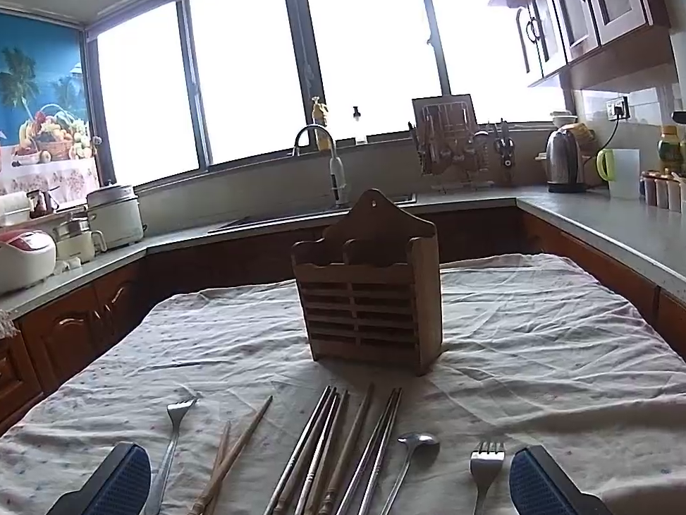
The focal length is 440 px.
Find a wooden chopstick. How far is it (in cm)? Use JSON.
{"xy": [359, 420], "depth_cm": 35.1}
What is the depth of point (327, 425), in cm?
35.2
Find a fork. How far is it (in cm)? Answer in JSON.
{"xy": [488, 461], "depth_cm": 26.3}
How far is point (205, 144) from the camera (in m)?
2.021
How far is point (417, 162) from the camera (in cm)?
179.7
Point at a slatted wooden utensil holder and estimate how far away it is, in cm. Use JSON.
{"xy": [366, 280], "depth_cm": 41.3}
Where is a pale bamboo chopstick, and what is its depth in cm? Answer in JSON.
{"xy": [241, 442], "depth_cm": 34.4}
